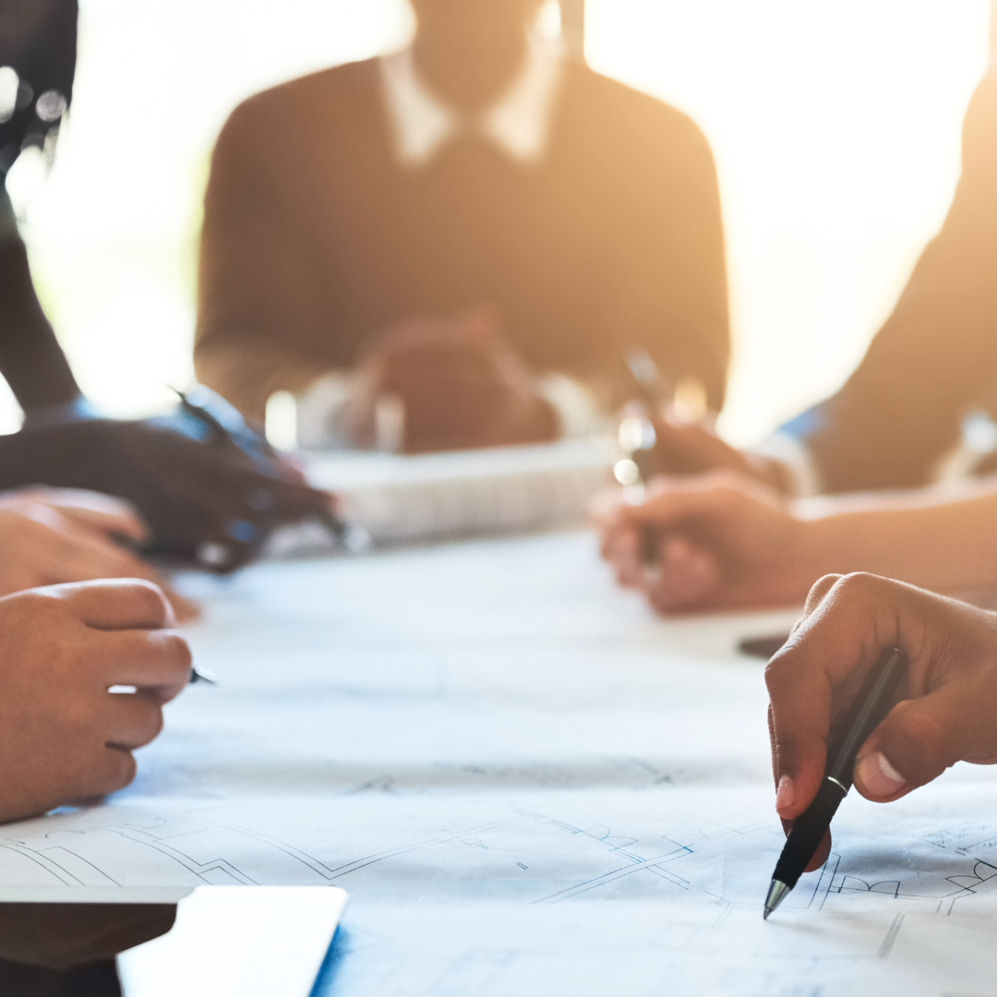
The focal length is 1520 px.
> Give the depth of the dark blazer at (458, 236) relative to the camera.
I'd estimate 1.29 metres.
